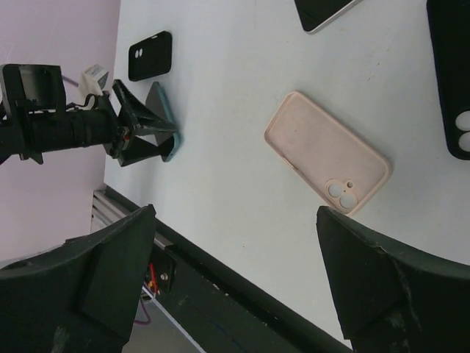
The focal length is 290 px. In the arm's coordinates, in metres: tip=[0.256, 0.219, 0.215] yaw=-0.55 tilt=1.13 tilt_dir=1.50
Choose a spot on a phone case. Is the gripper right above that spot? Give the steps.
Phone case: pixel (335, 162)
Spot straight below the gripper: (375, 200)
Error right in the image ≈ -0.040 m
Error up in the image ≈ 0.041 m
Image right, in the arm's axes = (cos(yaw), sin(yaw)) = (cos(-0.55), sin(-0.55)) = (0.853, -0.523)
Image up, in the arm's axes = (-sin(yaw), cos(yaw)) = (0.523, 0.853)
Move = error right × image right + error up × image up = -0.040 × (0.853, -0.523) + 0.041 × (0.523, 0.853) = (-0.013, 0.056) m
Target = tip + move = (0.256, 0.219) + (-0.013, 0.056) = (0.243, 0.275) m
Length of the move = √((-0.013)² + 0.056²) = 0.057 m
Lined up (within 0.02 m)? 0.057 ≥ 0.02, so no
